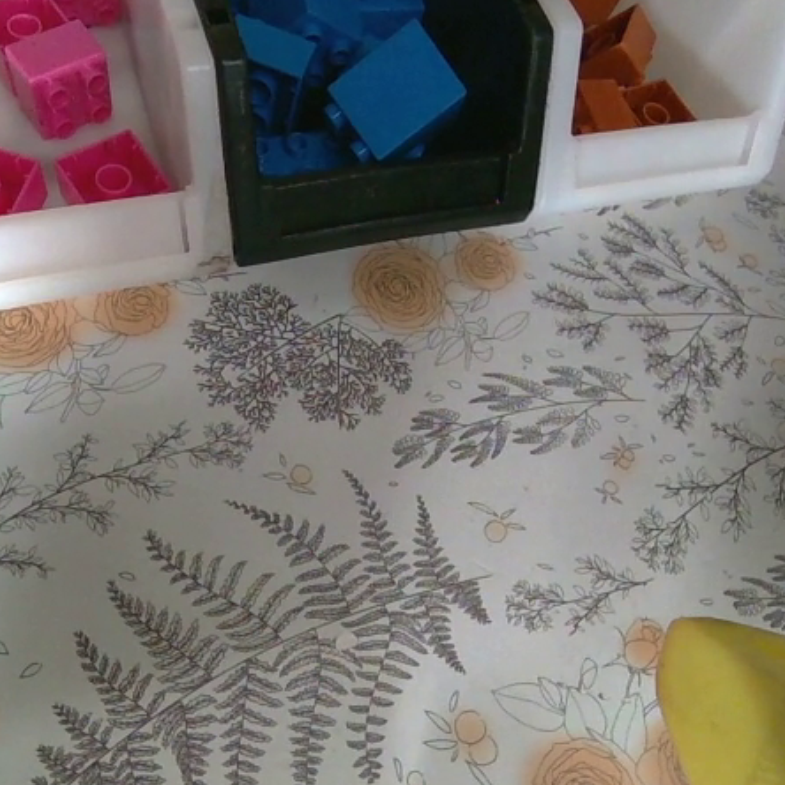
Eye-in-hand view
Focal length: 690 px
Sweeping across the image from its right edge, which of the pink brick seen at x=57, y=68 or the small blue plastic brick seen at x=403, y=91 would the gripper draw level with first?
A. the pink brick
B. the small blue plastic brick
B
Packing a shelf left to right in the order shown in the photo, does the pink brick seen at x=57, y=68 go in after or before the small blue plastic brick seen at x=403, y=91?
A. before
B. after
A
